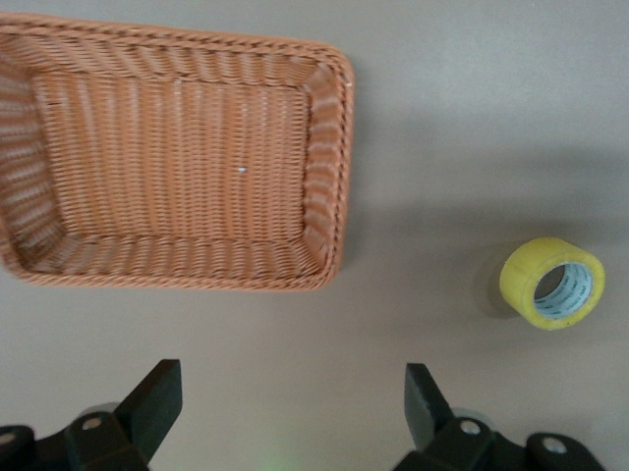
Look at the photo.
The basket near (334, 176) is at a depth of 38 centimetres.
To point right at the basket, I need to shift 3 centimetres right and 11 centimetres up.
